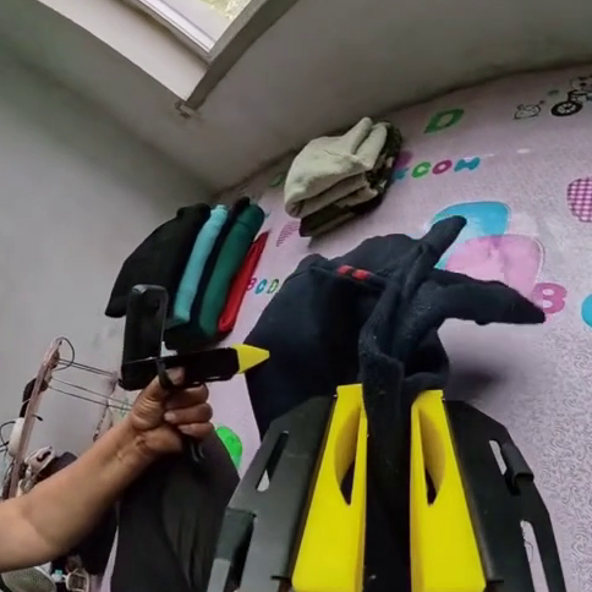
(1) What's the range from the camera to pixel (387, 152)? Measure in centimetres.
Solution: The distance between the lens and pixel (387, 152) is 75.6cm.
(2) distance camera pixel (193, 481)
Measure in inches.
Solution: Pixel (193, 481) appears at a camera distance of 17.3in.
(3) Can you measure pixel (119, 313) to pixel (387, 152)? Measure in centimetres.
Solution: The straight-line distance between pixel (119, 313) and pixel (387, 152) is 79.8cm.
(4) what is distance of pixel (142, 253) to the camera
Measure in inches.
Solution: The estimated depth of pixel (142, 253) from the camera is 38.9in.
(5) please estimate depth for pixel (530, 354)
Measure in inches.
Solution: Along the camera's viewing axis, pixel (530, 354) is 12.2in out.
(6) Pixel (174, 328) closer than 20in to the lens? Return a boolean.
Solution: False
